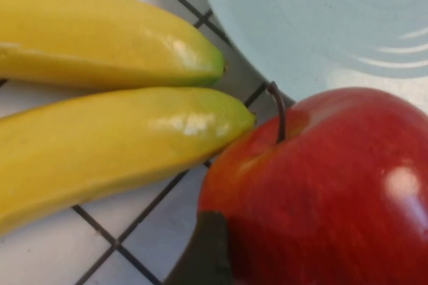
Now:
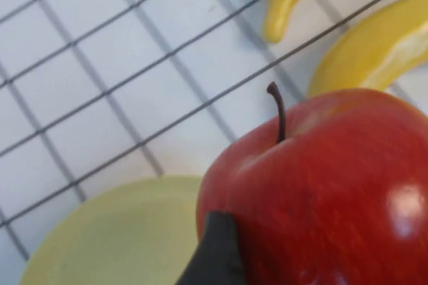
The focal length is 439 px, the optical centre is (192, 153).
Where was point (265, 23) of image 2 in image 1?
out of view
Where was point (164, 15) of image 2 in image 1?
out of view
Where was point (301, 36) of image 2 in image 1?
out of view
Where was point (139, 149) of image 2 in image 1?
out of view
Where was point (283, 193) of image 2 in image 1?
on the gripper
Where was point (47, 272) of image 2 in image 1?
out of view
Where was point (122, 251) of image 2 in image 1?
out of view
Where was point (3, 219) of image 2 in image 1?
out of view
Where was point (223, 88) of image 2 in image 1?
out of view
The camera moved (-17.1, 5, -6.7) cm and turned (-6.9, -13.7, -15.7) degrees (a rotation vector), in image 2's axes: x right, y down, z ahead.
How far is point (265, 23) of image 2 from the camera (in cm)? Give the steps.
Same point in image 1: out of view, so can't triangulate
Depth by eye ~ 25.3 cm
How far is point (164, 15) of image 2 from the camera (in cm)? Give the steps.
Same point in image 1: out of view, so can't triangulate
Depth by eye ~ 27.6 cm
